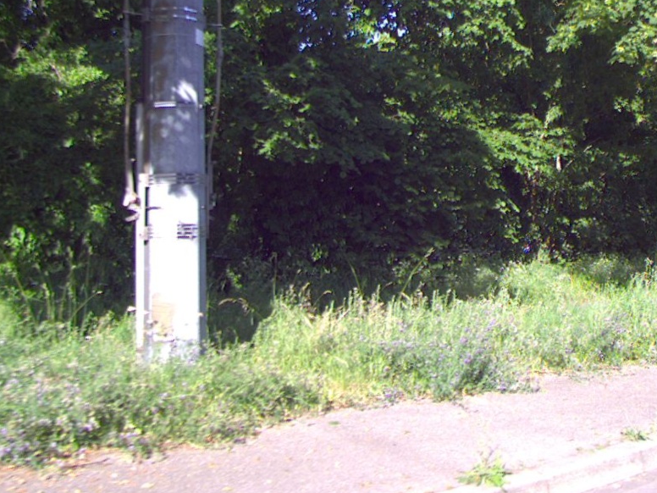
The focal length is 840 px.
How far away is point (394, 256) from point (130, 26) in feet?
28.9

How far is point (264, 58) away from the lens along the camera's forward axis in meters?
13.0

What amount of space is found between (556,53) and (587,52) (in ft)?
2.22

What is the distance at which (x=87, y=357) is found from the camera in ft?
22.4

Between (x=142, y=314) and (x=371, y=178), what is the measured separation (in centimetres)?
816

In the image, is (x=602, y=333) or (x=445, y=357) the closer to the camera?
(x=445, y=357)

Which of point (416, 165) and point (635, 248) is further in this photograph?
point (635, 248)

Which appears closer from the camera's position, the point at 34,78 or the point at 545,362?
the point at 545,362

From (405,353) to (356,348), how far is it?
541 millimetres

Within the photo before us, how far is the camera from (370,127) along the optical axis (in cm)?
1263

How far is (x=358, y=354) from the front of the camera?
6.98 metres

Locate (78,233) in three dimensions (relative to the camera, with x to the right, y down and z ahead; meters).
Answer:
(-3.32, -0.17, 11.29)

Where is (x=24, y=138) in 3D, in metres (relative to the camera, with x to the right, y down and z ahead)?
(-4.20, -1.44, 11.69)

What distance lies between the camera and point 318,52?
1223 cm

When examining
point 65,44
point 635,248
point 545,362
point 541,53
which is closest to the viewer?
point 545,362

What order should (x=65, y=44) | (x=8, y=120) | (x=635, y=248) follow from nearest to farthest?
(x=8, y=120) < (x=65, y=44) < (x=635, y=248)

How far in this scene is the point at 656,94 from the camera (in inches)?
751

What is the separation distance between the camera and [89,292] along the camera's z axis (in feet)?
31.3

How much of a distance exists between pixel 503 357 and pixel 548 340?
917 millimetres

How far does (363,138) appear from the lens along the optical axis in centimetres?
1287

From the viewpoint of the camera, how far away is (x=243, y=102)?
11.5 metres

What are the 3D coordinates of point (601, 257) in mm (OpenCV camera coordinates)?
(5248, 193, 15986)

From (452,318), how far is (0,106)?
307 inches
